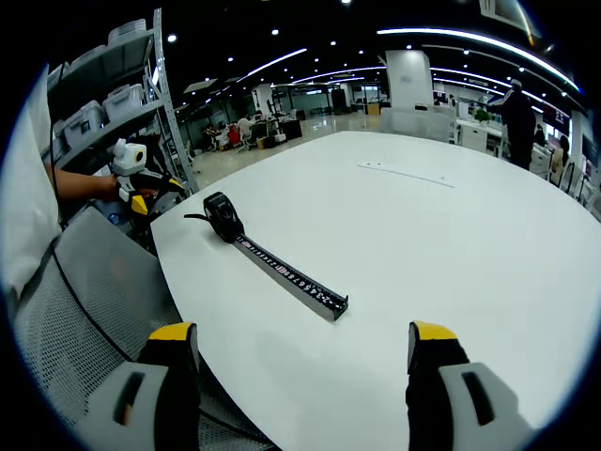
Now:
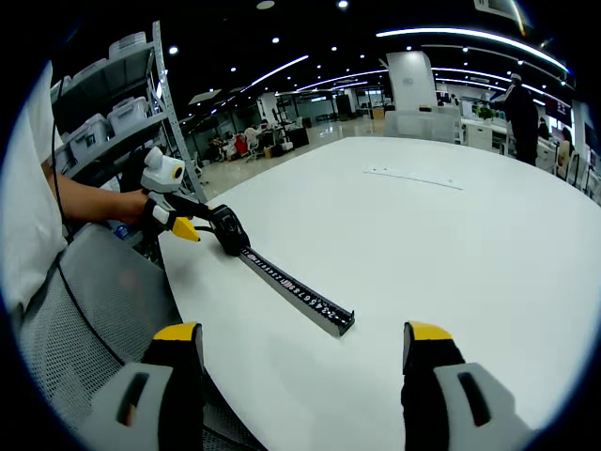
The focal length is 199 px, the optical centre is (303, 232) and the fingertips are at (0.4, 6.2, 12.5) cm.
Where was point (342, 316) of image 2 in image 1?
[336, 301]
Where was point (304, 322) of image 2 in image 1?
[298, 307]
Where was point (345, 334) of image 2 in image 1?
[339, 319]
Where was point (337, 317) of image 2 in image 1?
[331, 302]
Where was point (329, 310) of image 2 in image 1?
[323, 295]
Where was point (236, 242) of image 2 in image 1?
[230, 230]
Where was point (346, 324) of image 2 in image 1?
[341, 309]
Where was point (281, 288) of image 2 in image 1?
[275, 274]
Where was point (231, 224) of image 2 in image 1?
[226, 211]
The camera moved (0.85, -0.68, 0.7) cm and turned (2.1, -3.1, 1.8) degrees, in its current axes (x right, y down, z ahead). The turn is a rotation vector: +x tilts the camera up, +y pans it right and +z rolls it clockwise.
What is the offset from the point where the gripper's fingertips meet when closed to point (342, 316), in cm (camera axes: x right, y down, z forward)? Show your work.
Same point in image 1: (336, 301)
Lens distortion: small
Corrected for the turn = (336, 301) rotated by (-2.1, 3.1, -1.8) degrees = (350, 309)
Shift in x = 350 - 342 = 8 px, too small to triangulate
Depth ≈ 19.3 cm
Right of the camera ≈ 4.0 cm
Down from the camera ≈ 8.8 cm
Offset = (right, down, depth) - fingertips = (4.0, 8.8, 19.3) - (0.4, 6.2, 12.5) = (3.6, 2.6, 6.8) cm
Between the fingers? no
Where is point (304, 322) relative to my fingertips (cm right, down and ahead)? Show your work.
Same point in image 1: (298, 307)
Lens distortion: small
Corrected for the turn = (298, 307) rotated by (-2.1, 3.1, -1.8) degrees = (311, 315)
Shift in x = 311 - 304 = 7 px, too small to triangulate
Depth ≈ 21.3 cm
Right of the camera ≈ 0.1 cm
Down from the camera ≈ 10.4 cm
Offset = (right, down, depth) - fingertips = (0.1, 10.4, 21.3) - (0.4, 6.2, 12.5) = (-0.3, 4.2, 8.8) cm
Between the fingers? no
